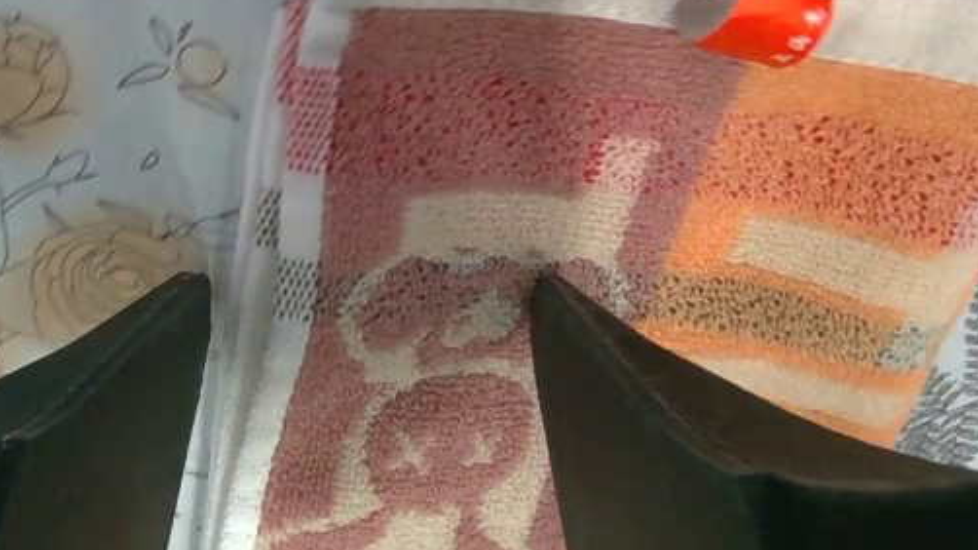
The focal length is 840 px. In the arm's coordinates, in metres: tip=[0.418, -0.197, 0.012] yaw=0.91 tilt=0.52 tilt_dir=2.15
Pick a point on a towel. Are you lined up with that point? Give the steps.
Towel: pixel (521, 137)
Going straight down, the gripper lands at: (368, 293)
Gap right in the image: about 0.023 m
Gap up in the image: about 0.031 m
Image right, in the arm's axes = (cos(yaw), sin(yaw)) = (cos(0.91), sin(0.91)) = (0.614, 0.790)
Image up, in the arm's axes = (-sin(yaw), cos(yaw)) = (-0.790, 0.614)
Move = gap right * image right + gap up * image up = 0.023 * (0.614, 0.790) + 0.031 * (-0.790, 0.614) = (-0.010, 0.037) m
Target = tip + move = (0.418, -0.197) + (-0.010, 0.037) = (0.408, -0.160) m
Length of the move = sqrt((-0.010)^2 + 0.037^2) = 0.038 m
Lined up (within 0.02 m)? 0.038 >= 0.02, so no
